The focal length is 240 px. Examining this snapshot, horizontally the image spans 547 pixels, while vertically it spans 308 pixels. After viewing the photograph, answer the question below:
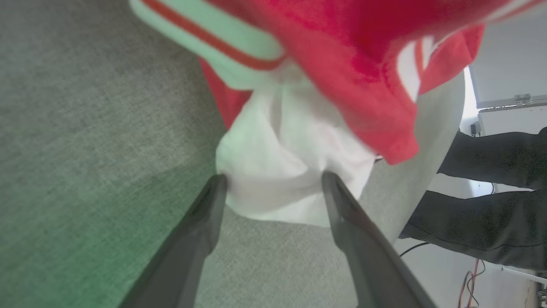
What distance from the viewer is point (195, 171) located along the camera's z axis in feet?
0.386

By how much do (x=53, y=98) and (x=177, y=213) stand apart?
0.066m

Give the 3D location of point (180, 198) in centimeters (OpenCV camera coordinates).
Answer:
(-4.4, 2.1, 11.5)

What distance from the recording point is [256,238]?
0.145 meters

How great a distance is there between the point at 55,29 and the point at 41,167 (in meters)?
0.050

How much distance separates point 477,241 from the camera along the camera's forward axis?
484 mm

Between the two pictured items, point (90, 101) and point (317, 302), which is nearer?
point (90, 101)

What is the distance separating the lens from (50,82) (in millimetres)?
83

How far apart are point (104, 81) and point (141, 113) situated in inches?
0.70

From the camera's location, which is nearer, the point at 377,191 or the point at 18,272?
the point at 18,272

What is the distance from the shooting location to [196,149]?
0.117 m

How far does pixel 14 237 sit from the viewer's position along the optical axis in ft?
0.269

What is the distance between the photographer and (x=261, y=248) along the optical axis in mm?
148

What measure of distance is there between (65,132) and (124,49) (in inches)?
1.54

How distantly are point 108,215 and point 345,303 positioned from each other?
21.0 cm

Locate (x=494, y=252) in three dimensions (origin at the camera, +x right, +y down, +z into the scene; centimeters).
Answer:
(44.9, 20.1, 47.4)

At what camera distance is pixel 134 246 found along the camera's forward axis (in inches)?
4.17

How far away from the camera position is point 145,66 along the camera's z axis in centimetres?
10.0

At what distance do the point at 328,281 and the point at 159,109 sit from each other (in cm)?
17.7

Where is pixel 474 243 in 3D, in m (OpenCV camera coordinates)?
(0.416, 0.186, 0.488)

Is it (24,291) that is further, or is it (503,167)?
(503,167)

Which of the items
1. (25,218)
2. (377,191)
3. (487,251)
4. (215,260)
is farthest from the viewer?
(487,251)

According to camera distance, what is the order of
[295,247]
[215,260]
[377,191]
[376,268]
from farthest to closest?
[377,191]
[295,247]
[215,260]
[376,268]
